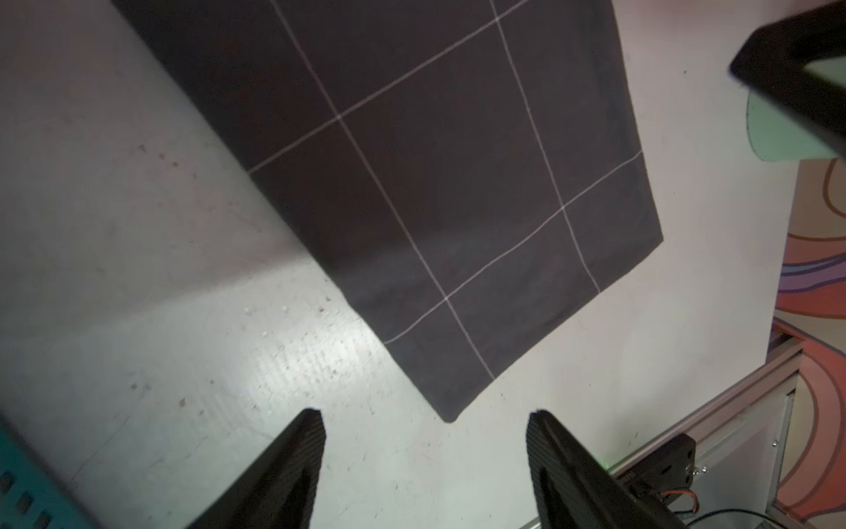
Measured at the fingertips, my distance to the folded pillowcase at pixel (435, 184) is 0.107 meters.
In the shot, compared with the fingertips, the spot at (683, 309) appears higher.
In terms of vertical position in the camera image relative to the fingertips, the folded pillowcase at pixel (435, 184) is further up.
